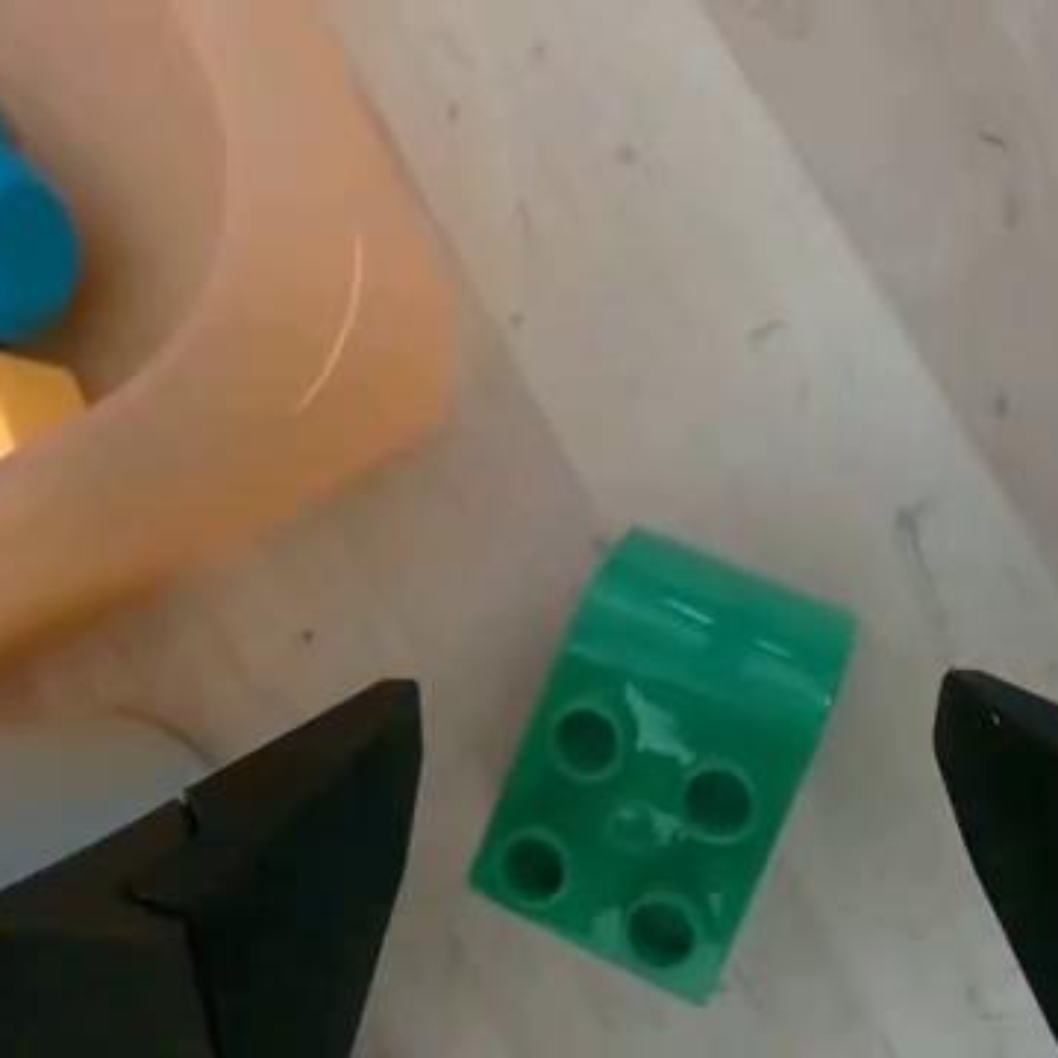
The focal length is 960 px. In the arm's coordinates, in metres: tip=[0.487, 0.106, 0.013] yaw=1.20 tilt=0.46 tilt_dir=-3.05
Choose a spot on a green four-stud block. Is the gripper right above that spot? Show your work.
Green four-stud block: at (662, 768)
Going straight down, the gripper lands at: (674, 704)
Error right in the image ≈ 0.000 m
Error up in the image ≈ -0.006 m
Image right, in the arm's axes = (cos(yaw), sin(yaw)) = (cos(1.20), sin(1.20)) = (0.362, 0.932)
Image up, in the arm's axes = (-sin(yaw), cos(yaw)) = (-0.932, 0.362)
Move = error right · image right + error up · image up = 0.000 · (0.362, 0.932) + (-0.006) · (-0.932, 0.362) = (0.006, -0.002) m
Goal = tip + move = (0.487, 0.106) + (0.006, -0.002) = (0.493, 0.104) m
Distance to move = √(0.006² + (-0.002)²) = 0.006 m
Lined up (within 0.02 m)? 0.006 < 0.02, so yes
